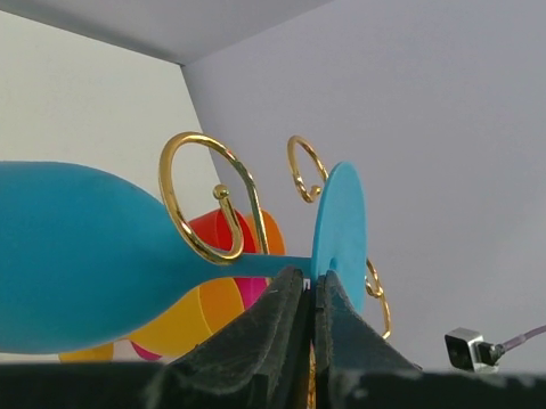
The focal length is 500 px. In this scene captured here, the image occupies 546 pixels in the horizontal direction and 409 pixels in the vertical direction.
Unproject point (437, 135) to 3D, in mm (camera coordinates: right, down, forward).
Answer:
(296, -125, 868)

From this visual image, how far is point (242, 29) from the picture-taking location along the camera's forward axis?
0.906 m

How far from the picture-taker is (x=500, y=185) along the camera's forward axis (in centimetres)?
85.0

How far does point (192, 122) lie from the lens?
3.059 ft

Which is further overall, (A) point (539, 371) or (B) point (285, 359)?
(A) point (539, 371)

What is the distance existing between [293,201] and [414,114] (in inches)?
10.96

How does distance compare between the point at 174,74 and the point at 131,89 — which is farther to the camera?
the point at 174,74

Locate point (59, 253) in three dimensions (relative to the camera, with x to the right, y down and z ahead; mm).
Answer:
(-58, 14, 143)

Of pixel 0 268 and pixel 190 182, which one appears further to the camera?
pixel 190 182

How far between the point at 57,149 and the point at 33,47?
127mm

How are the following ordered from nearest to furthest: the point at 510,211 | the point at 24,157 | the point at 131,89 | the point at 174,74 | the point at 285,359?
the point at 285,359 < the point at 24,157 < the point at 131,89 < the point at 510,211 < the point at 174,74

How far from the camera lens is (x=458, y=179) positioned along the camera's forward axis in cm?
86.8

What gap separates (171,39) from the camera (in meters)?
0.866

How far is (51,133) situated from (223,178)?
0.413m

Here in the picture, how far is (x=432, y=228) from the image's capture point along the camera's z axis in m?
0.891

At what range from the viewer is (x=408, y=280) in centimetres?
91.7

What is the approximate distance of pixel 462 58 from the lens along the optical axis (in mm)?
840

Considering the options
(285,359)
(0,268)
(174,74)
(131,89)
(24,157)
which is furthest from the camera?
(174,74)

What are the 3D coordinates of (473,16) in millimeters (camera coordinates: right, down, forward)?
(346, -325, 826)

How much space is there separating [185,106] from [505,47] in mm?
575

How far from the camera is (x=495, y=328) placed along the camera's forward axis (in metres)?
0.895

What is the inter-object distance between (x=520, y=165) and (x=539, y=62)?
0.588ft

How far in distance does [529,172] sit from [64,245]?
86.5 centimetres
